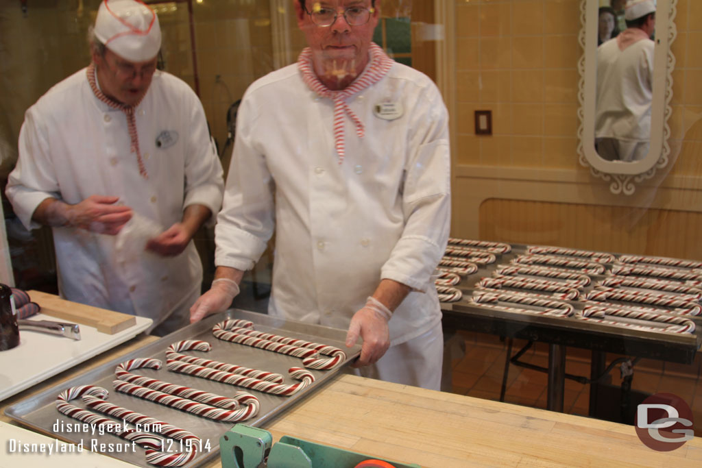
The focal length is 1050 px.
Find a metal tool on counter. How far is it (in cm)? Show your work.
Pixel: (52, 327)
Edge pixels: (17, 322), (80, 332)
Apparent size = sqrt((80 - 17)**2 + (332 - 322)**2) = 64 px
Real size ~ 16.4 cm
Depth = focal length * real size / apparent size = 1050 * 16.4 / 64 = 269.1 cm
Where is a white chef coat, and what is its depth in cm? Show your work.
Pixel: (341, 198)
Edge pixels: (295, 65), (391, 343)
Apparent size = sqrt((391 - 295)**2 + (343 - 65)**2) = 294 px
Real size ~ 78.2 cm
Depth = focal length * real size / apparent size = 1050 * 78.2 / 294 = 279.3 cm
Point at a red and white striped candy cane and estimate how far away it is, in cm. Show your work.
Pixel: (245, 381)
Edge pixels: (168, 368), (309, 385)
Apparent size = sqrt((309 - 168)**2 + (385 - 368)**2) = 142 px
Real size ~ 32.6 cm
Depth = focal length * real size / apparent size = 1050 * 32.6 / 142 = 241.1 cm
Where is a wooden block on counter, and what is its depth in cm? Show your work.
Pixel: (82, 313)
Edge pixels: (27, 293), (136, 324)
Apparent size = sqrt((136 - 27)**2 + (324 - 293)**2) = 113 px
Real size ~ 29.9 cm
Depth = focal length * real size / apparent size = 1050 * 29.9 / 113 = 277.8 cm
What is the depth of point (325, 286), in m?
2.84
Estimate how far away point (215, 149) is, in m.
3.40
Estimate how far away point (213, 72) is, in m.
3.57
